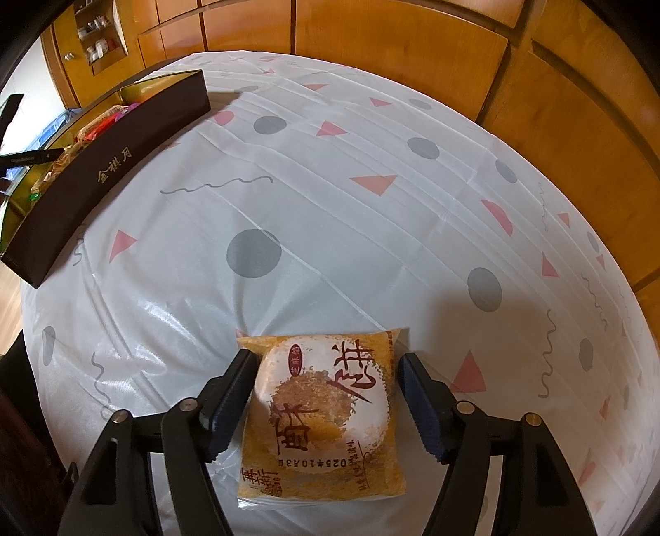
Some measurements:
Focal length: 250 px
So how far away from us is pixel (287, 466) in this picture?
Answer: 7.7 cm.
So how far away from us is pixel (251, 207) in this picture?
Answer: 14.8 cm.
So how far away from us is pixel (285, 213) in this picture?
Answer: 14.8 cm.
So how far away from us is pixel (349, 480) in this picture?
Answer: 7.7 cm.
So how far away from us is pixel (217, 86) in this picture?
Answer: 23.7 cm.
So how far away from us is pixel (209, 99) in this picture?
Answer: 21.8 cm.
